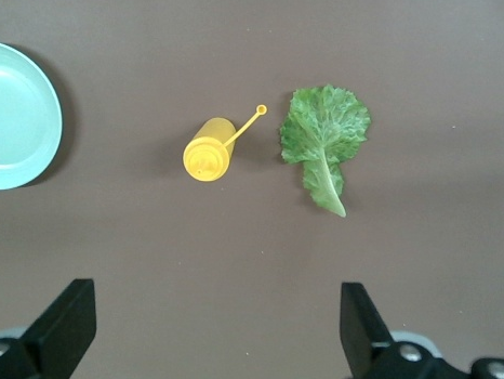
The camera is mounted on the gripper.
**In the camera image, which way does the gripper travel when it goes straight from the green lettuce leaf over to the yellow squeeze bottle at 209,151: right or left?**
Left

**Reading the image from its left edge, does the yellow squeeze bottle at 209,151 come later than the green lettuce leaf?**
No

